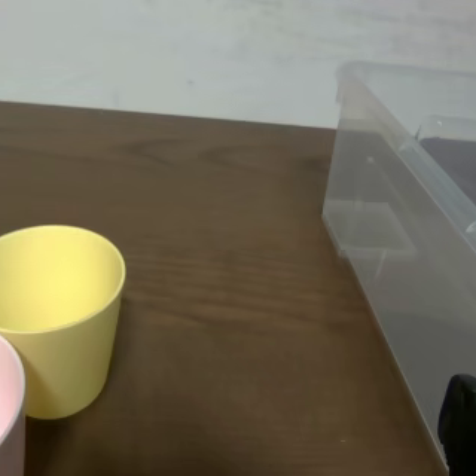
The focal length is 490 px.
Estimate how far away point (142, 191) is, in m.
0.459
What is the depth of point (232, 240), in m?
0.411
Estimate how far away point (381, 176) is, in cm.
31.9
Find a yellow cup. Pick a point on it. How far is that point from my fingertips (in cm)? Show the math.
Where the fingertips would meet: pixel (196, 404), depth ≈ 9.5 cm
Yellow cup: pixel (43, 277), depth ≈ 27.4 cm
Forward = object depth - fingertip depth = 27.4 - 9.5 = 17.9 cm
Right of the fingertips ≈ -8.9 cm
Down from the fingertips ≈ -0.9 cm
Total distance = √(forward² + right² + down²) = √(17.9² + (-8.9)² + (-0.9)²) = 20.0 cm
